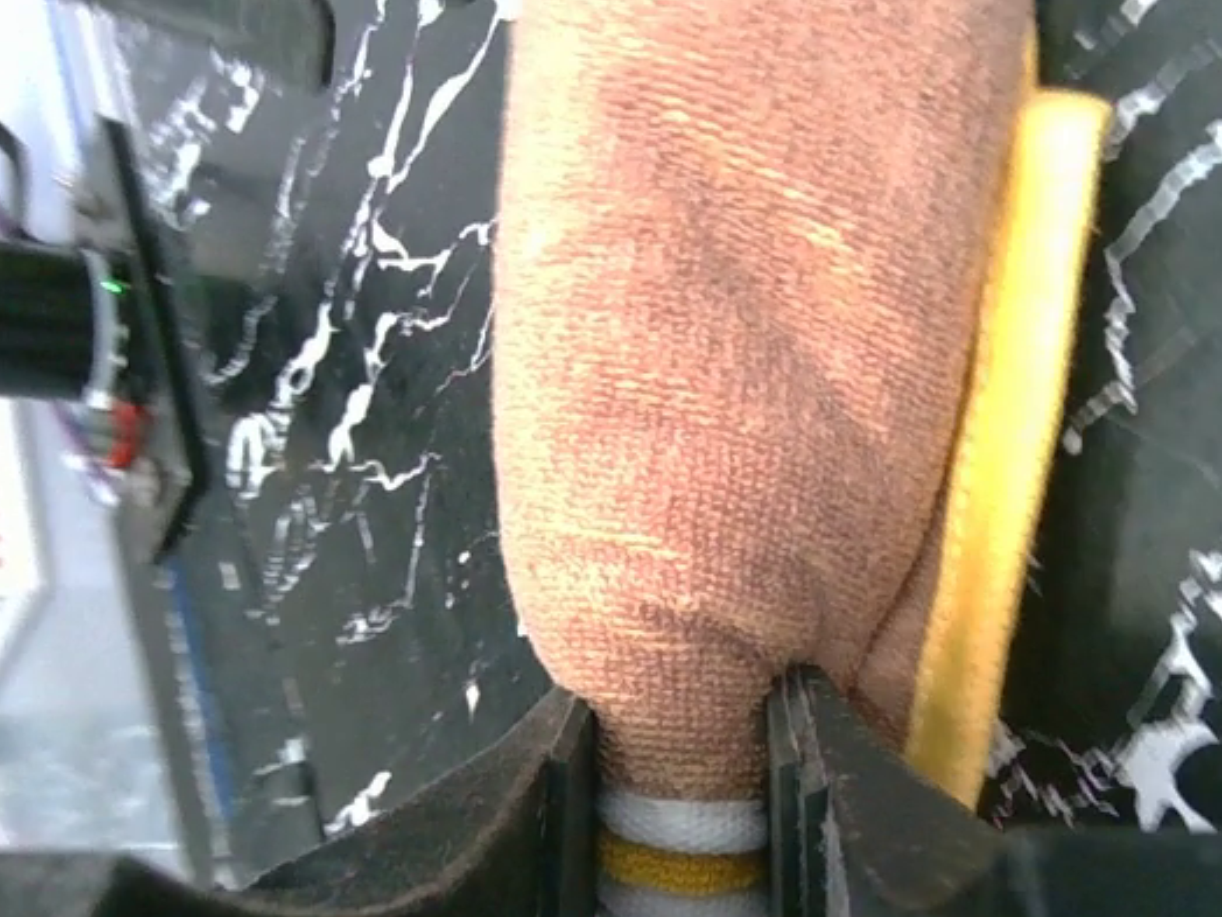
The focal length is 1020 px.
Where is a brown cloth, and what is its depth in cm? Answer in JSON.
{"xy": [756, 141], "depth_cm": 11.4}
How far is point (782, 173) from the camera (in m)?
0.115
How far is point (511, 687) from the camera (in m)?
0.240
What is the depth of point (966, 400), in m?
0.133
